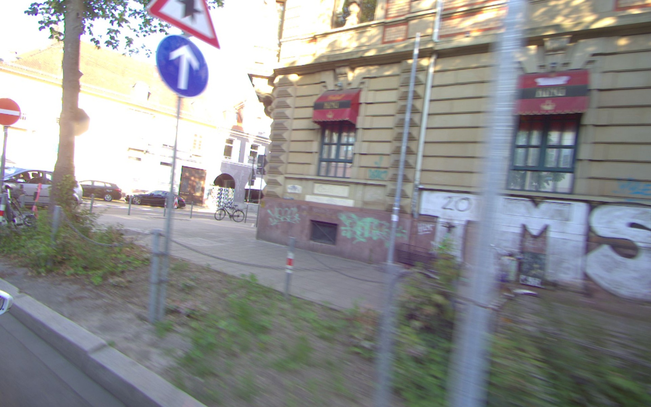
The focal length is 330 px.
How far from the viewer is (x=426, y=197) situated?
786 cm

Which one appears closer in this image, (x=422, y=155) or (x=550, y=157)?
(x=550, y=157)

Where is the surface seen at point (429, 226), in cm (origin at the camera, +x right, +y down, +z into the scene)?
(235, 30, 767)

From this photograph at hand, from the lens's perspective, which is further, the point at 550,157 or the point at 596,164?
the point at 550,157

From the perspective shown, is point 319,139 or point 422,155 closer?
point 422,155

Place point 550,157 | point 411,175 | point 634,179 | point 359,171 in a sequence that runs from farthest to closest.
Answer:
point 359,171
point 411,175
point 550,157
point 634,179

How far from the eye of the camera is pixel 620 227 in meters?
6.04

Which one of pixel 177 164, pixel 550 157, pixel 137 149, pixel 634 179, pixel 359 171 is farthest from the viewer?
pixel 177 164

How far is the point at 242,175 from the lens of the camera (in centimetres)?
3704

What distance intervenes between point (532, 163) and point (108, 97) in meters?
33.4

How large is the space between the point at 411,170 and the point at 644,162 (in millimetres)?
4111

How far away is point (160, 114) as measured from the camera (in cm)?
3170

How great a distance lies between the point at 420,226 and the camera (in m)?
7.76

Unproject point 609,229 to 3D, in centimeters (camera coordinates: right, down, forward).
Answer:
(513, 29, 608)

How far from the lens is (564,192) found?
6527 millimetres

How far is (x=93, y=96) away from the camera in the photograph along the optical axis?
28.5 metres

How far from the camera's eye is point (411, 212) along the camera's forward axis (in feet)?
26.0

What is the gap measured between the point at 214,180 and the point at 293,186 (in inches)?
1268

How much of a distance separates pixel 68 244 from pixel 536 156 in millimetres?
8416

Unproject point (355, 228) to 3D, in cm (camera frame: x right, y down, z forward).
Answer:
(73, 39, 850)

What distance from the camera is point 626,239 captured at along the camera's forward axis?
596 centimetres

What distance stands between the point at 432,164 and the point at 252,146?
119ft

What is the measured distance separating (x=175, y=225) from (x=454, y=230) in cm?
918
